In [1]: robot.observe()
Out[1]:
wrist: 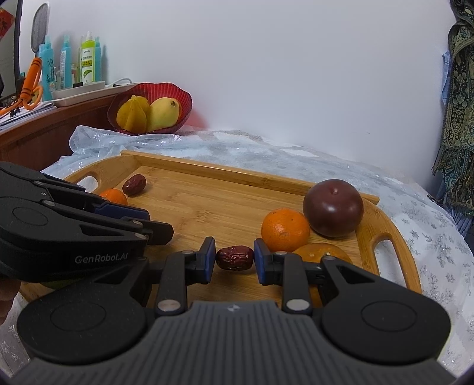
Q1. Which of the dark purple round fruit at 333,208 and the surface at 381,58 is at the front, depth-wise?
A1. the dark purple round fruit at 333,208

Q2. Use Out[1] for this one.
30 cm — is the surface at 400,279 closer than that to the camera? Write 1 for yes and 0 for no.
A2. 1

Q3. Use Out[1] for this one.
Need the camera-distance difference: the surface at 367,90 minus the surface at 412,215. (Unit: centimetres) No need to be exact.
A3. about 17 cm

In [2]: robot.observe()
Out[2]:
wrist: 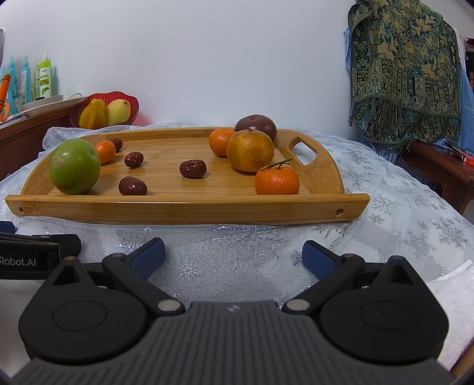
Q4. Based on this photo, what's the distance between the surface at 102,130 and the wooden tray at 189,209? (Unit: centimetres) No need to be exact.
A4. about 41 cm

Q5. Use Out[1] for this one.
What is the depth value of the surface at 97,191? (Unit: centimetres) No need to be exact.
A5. about 23 cm

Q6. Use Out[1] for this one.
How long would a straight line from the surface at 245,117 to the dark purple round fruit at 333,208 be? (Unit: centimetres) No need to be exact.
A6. about 45 cm

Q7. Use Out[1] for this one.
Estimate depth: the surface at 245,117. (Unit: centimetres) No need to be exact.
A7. about 58 cm

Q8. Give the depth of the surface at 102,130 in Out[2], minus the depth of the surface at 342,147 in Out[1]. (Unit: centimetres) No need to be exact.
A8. -11 cm

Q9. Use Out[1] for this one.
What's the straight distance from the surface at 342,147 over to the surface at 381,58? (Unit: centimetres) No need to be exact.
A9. about 27 cm

